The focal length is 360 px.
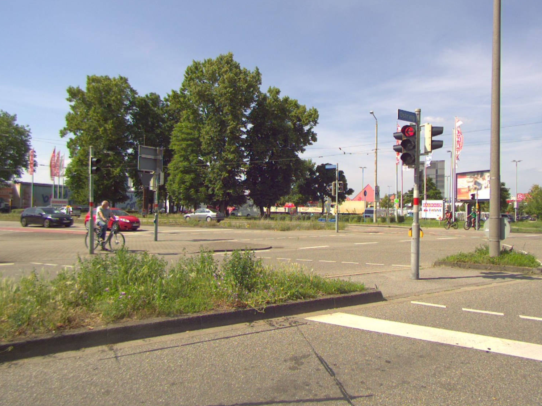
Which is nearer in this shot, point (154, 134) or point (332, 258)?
point (332, 258)

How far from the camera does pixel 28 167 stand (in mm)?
67040

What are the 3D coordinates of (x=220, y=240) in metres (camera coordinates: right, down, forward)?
(-2.22, 1.57, 15.73)

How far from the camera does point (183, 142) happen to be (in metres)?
51.0

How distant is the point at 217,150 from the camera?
161ft

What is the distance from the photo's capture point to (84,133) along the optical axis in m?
55.3

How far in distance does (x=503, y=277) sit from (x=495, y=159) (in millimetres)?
2984

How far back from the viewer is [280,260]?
9.96 metres

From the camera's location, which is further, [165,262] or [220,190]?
[220,190]

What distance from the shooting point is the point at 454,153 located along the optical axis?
4594 centimetres

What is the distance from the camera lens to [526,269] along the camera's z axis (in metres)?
8.30

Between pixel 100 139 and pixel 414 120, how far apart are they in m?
62.2

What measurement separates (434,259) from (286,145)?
44907 millimetres

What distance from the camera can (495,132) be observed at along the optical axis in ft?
29.0

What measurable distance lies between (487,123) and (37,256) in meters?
13.0

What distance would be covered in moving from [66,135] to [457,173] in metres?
58.1

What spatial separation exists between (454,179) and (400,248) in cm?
2781

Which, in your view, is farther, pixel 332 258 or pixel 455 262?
pixel 332 258

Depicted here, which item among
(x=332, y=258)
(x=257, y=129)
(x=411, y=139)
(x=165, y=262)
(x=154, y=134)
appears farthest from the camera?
(x=154, y=134)

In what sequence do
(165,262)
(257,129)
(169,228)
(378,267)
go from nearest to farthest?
(378,267)
(165,262)
(169,228)
(257,129)

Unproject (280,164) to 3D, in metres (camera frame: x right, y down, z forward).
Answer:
(1.37, -5.12, 49.38)

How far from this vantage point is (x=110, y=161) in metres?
59.5

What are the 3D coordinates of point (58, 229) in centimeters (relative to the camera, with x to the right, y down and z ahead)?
(-1326, 157, 2231)
